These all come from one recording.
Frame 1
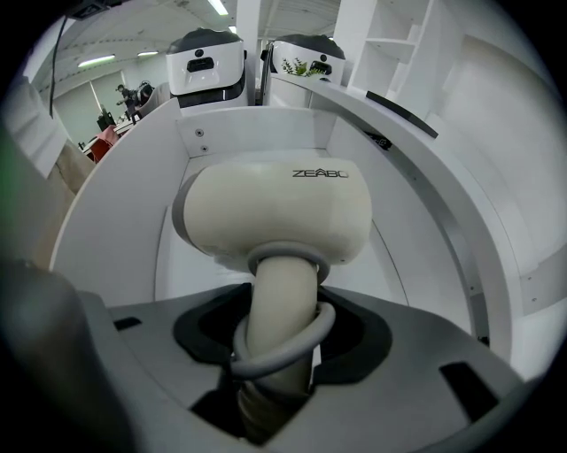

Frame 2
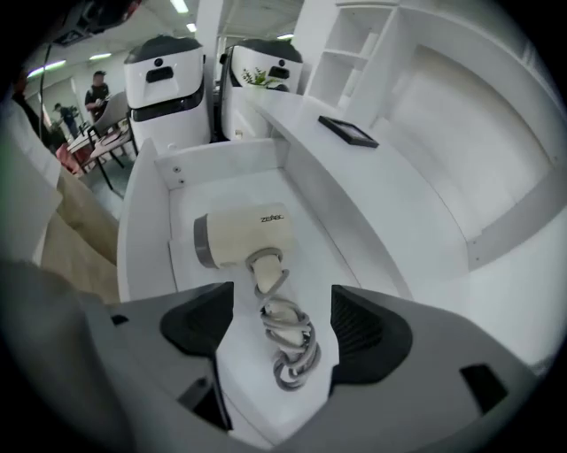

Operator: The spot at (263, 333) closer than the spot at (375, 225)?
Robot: no
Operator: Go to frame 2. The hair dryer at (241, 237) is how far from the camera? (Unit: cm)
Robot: 14.3
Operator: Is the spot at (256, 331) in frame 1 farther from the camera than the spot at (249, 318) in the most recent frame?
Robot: no
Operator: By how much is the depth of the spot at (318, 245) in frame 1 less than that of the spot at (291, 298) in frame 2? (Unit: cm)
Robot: 12.0
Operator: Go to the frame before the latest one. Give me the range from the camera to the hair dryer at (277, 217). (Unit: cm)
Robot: 6.4
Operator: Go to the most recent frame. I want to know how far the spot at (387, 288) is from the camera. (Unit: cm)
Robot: 16.7
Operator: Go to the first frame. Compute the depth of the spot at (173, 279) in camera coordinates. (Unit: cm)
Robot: 11.1
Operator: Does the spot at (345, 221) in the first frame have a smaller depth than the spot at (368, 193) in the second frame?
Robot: yes
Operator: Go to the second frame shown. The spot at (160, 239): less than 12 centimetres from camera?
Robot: no
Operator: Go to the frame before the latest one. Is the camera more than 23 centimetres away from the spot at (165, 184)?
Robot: no
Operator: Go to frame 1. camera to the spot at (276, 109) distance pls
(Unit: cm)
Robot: 18.5
